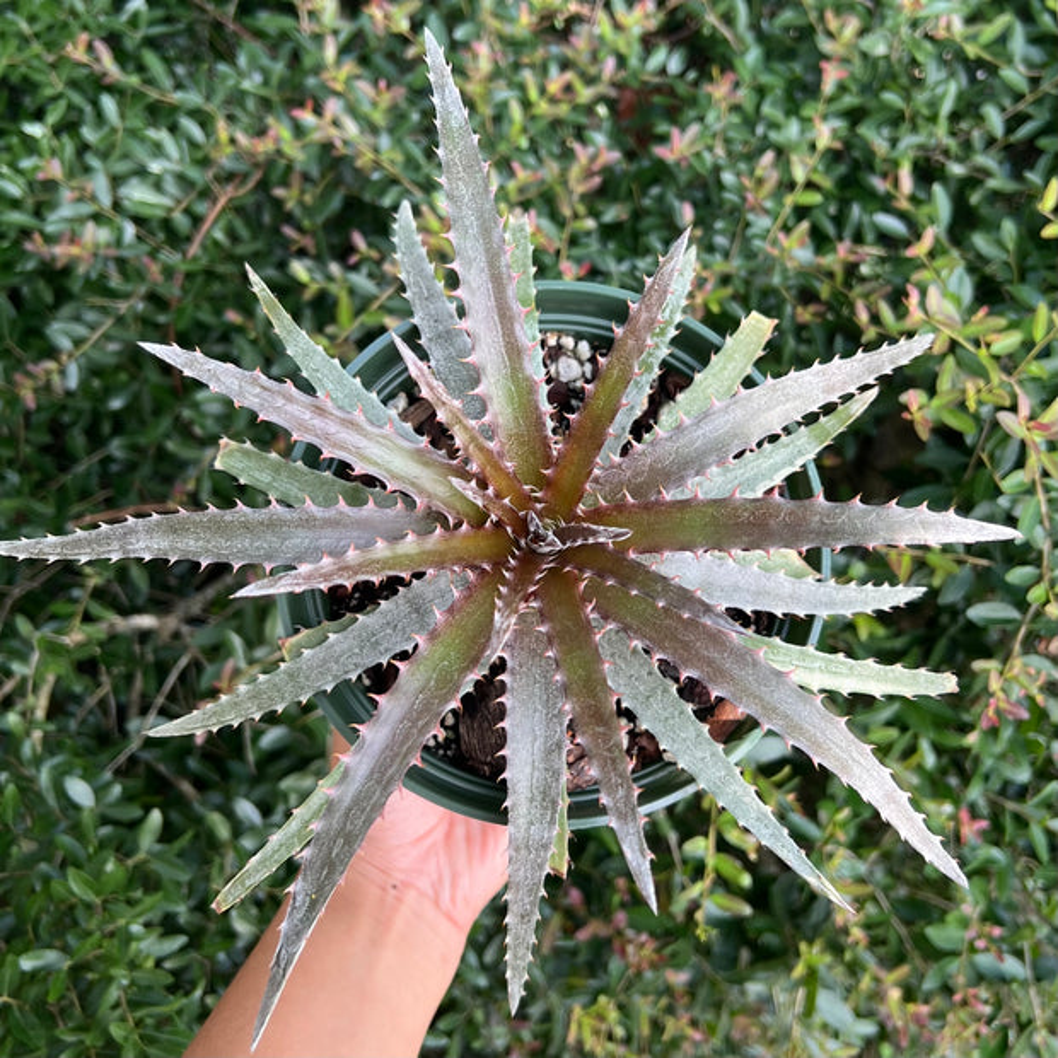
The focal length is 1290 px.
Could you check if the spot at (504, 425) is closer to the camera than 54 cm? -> Yes.
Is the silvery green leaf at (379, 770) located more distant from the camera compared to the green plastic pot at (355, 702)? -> No.
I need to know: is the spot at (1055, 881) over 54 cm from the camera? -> No.
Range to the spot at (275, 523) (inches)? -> 12.4
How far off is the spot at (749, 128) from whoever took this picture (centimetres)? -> 43.8
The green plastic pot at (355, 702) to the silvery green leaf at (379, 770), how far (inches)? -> 3.2
